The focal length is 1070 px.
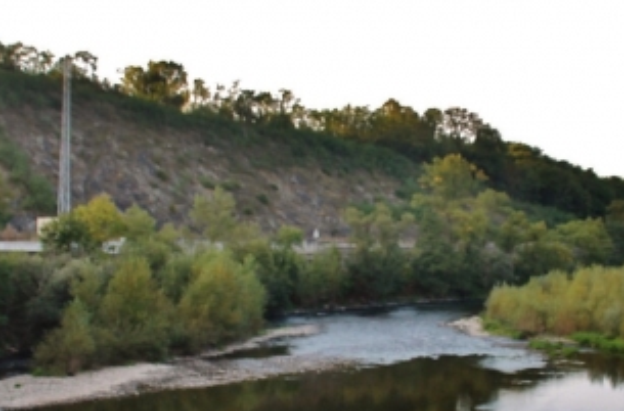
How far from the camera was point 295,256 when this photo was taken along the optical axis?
65.5 m

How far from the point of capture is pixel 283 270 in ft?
207

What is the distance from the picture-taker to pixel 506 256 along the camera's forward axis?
78.1 metres

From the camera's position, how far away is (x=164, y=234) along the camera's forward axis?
61010mm

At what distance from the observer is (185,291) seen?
47.6 m

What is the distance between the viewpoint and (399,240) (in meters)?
75.7

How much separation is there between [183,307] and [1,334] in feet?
24.1

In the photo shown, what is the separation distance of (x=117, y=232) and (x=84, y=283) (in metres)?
17.9

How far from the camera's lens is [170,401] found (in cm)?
3368

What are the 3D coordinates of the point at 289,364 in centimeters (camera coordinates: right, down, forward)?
(-85, 618, 4131)

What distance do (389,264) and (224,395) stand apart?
123 ft

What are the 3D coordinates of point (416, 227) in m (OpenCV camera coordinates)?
(7.71, 1.68, 78.72)

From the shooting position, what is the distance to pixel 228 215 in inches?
2716

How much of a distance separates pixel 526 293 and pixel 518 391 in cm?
1995

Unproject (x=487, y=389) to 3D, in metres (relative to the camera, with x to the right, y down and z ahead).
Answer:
(5.85, 6.16, 34.96)

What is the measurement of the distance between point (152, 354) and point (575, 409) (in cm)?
1803

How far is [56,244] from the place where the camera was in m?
51.0
